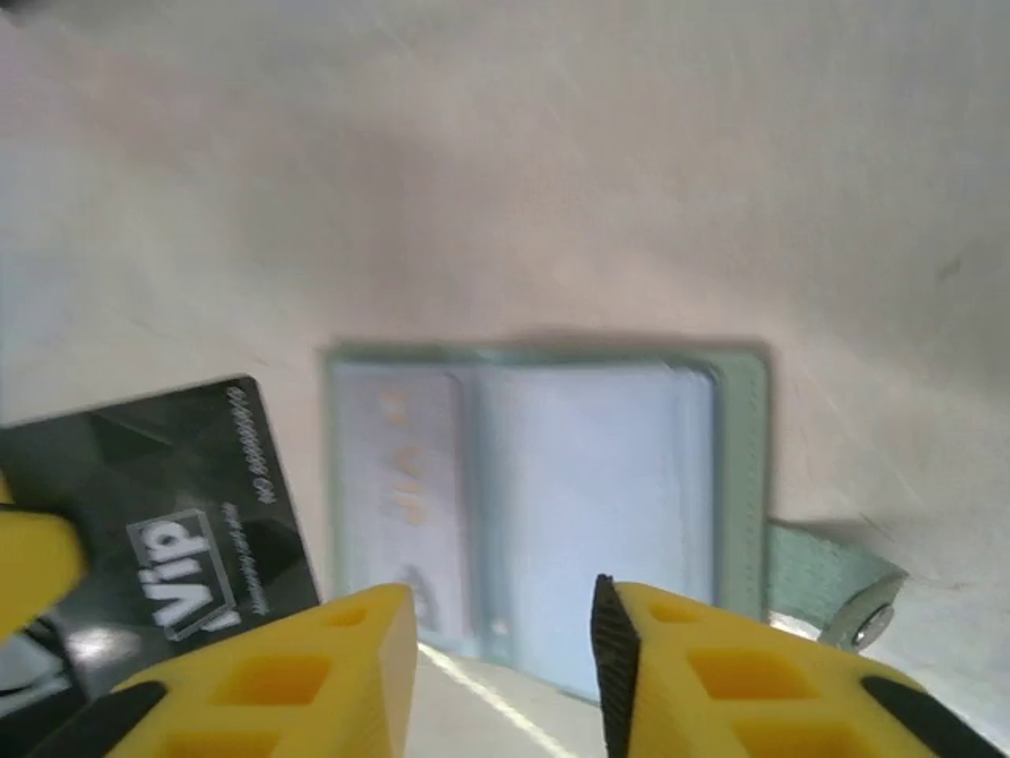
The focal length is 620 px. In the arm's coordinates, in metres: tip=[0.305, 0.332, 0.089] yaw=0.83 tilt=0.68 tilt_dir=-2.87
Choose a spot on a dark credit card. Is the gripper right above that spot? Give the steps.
Dark credit card: pixel (160, 523)
Where the gripper would land: (674, 493)
Gap right in the image ≈ -0.086 m
Gap up in the image ≈ 0.000 m
Image right, in the arm's axes = (cos(yaw), sin(yaw)) = (cos(0.83), sin(0.83)) = (0.675, 0.738)
Image up, in the arm's axes = (-sin(yaw), cos(yaw)) = (-0.738, 0.675)
Move = gap right · image right + gap up · image up = -0.086 · (0.675, 0.738) + 0.000 · (-0.738, 0.675) = (-0.058, -0.063) m
New position = tip + move = (0.305, 0.332) + (-0.058, -0.063) = (0.247, 0.269) m
Distance to move = √((-0.058)² + (-0.063)²) = 0.086 m
Lined up (within 0.02 m)? 0.086 ≥ 0.02, so no
